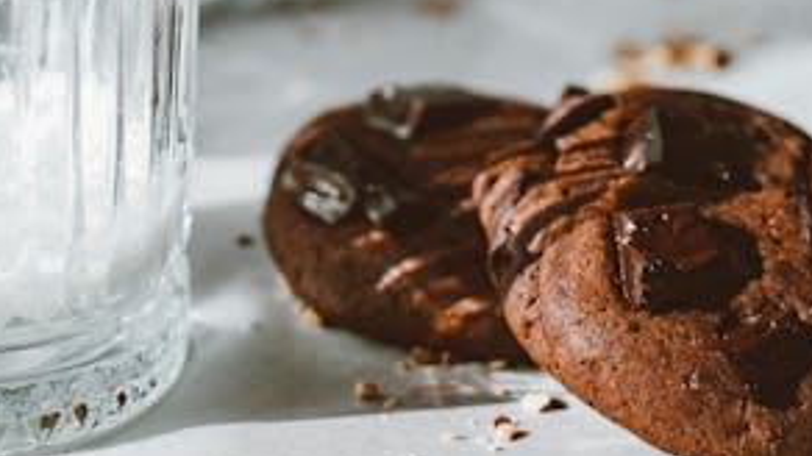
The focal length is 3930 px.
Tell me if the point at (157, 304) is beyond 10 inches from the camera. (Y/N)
Y
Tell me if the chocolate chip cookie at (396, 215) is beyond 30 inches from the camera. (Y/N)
N
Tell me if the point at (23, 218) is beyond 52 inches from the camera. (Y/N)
N
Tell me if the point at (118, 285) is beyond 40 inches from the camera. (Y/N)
N
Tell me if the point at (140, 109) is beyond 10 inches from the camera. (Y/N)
Y
